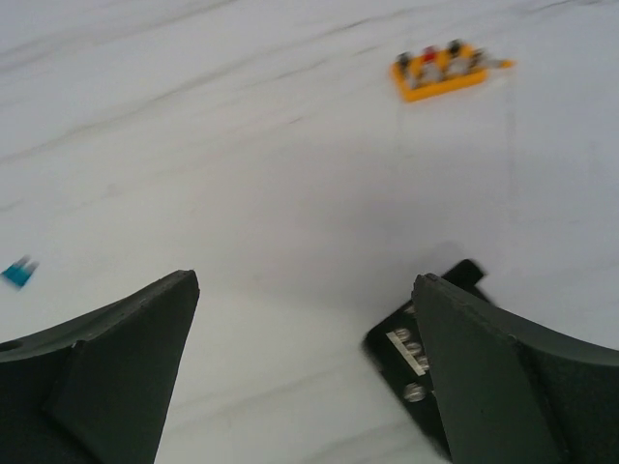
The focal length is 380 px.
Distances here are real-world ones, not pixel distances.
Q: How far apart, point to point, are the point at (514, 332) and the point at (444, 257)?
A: roughly 7.5 inches
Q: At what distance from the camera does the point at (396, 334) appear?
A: roughly 8.8 inches
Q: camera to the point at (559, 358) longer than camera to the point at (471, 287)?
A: nope
